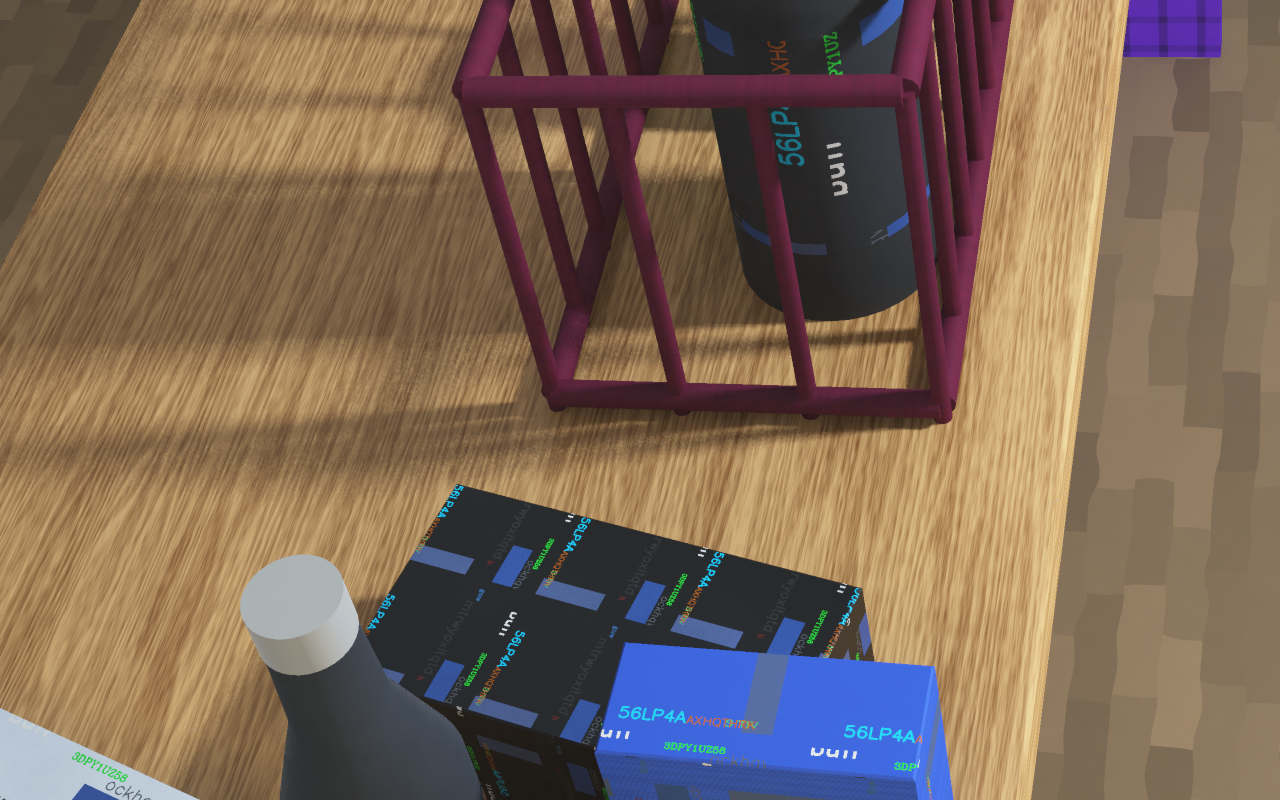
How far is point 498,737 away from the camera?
34.12 inches

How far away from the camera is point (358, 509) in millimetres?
1019

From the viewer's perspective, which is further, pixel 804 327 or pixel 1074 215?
pixel 1074 215

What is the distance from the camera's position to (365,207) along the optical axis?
1.147 metres

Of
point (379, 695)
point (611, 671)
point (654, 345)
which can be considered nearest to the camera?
point (379, 695)

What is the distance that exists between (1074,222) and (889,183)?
10.8 centimetres

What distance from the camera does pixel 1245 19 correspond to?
2.062m

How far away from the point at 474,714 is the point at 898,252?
11.47 inches

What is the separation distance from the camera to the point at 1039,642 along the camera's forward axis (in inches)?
36.09

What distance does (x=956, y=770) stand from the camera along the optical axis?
2.900ft

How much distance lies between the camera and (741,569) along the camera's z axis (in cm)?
88.4

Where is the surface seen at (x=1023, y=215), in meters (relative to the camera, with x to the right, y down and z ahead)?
(0.168, -0.081, 1.069)

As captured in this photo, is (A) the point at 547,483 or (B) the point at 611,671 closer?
(B) the point at 611,671

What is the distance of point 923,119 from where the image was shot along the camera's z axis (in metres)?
0.939

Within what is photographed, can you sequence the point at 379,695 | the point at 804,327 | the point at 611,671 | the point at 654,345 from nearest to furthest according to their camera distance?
the point at 379,695 → the point at 611,671 → the point at 804,327 → the point at 654,345

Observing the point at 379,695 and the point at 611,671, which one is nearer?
the point at 379,695

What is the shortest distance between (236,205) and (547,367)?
227 millimetres

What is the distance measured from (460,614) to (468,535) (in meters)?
0.037

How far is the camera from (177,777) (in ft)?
3.090

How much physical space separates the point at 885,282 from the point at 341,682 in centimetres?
40.7

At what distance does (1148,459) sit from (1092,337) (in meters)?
0.129

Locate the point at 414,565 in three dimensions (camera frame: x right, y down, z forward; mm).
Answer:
(-84, 62, 912)

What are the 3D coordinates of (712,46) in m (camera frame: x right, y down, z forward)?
(0.028, -0.139, 0.959)
